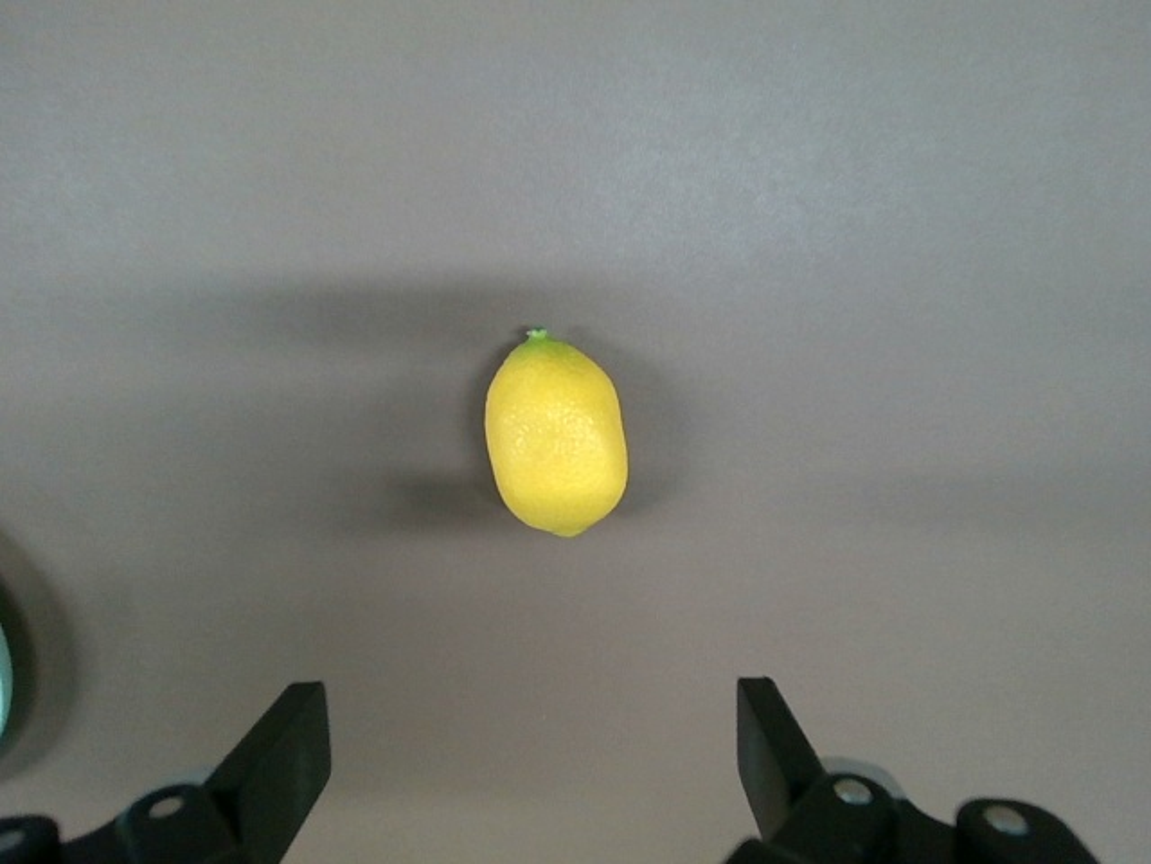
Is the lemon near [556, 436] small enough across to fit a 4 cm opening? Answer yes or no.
No

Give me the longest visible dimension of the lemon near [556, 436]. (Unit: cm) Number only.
9.2

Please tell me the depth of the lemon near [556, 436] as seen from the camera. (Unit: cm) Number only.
28.2

